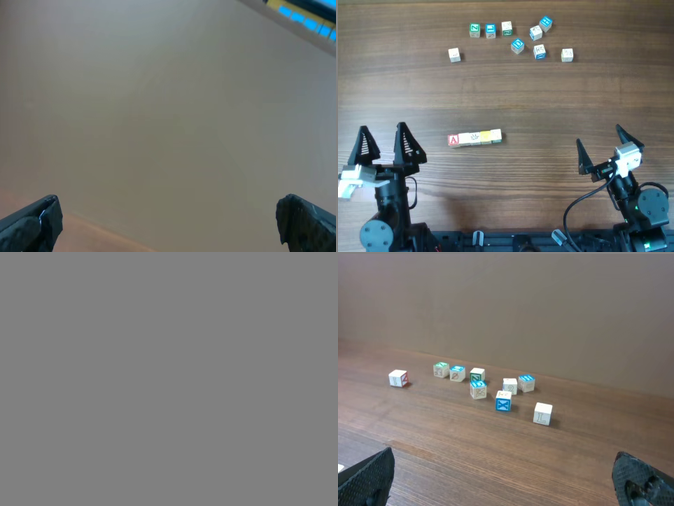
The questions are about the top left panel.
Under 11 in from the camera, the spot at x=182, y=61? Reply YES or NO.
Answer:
NO
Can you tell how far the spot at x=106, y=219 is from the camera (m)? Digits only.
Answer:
0.635
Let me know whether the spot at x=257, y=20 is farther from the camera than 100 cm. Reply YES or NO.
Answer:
NO
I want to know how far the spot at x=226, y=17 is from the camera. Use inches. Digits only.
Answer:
23.8
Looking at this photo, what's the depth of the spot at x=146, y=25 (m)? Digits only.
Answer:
0.603
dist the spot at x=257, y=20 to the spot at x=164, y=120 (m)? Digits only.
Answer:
0.371
